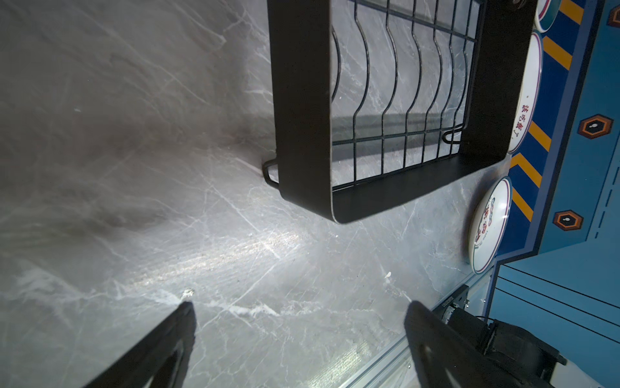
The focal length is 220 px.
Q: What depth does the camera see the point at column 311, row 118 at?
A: 9.8 centimetres
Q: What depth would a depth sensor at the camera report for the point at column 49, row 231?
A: 10.3 centimetres
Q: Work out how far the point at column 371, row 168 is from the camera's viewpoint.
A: 22.6 centimetres
